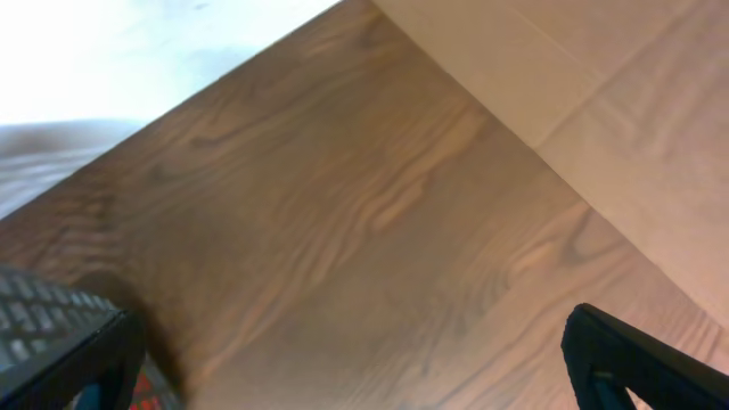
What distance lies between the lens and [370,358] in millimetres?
475

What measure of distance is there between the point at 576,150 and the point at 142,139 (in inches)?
24.66

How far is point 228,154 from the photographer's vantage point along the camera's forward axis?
552 mm

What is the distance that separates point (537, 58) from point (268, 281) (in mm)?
450

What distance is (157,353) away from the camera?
468 mm

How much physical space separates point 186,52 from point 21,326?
385 mm

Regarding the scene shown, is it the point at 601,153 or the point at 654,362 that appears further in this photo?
the point at 601,153

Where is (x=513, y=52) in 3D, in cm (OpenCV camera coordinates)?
(19.9, -19.7, 48.1)

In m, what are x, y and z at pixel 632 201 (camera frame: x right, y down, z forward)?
(0.358, -0.003, 0.482)

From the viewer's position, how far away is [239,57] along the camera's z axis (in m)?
0.586

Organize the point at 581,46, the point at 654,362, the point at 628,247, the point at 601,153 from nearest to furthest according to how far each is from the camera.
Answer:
the point at 654,362
the point at 581,46
the point at 601,153
the point at 628,247

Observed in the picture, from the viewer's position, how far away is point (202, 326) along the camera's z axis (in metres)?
0.479

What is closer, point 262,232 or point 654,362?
point 654,362

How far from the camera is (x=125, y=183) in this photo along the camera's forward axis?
1.748 ft

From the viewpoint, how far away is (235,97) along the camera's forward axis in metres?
0.581

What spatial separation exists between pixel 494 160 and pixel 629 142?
0.173 metres

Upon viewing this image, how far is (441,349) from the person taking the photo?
0.482 metres

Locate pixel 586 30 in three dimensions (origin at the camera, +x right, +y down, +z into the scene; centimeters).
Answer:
(23.9, -18.4, 38.9)

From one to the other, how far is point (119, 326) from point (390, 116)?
531mm

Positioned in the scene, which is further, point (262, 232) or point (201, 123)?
point (201, 123)

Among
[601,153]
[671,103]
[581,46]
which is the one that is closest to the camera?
[671,103]

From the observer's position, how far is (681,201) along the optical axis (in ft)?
1.401

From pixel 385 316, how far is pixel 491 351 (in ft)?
0.479
